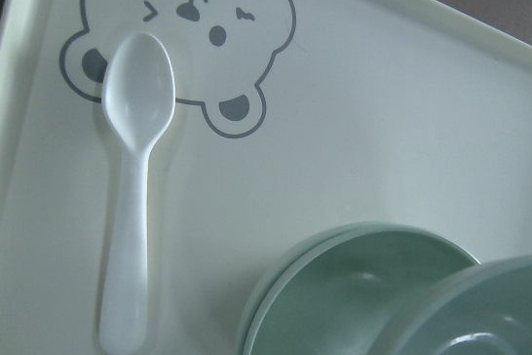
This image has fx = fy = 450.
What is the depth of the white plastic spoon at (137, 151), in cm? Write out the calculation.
Real span ≈ 16.0 cm
Opposite edges: (134, 351), (139, 34)
Span in the image = sqrt((139 - 134)^2 + (351 - 34)^2) = 317 px
Depth = focal length * real span / span in the image = 450 * 16.0 / 317 = 22.7 cm
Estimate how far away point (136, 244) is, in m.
0.228
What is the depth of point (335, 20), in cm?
26.3
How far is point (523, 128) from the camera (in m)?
0.321
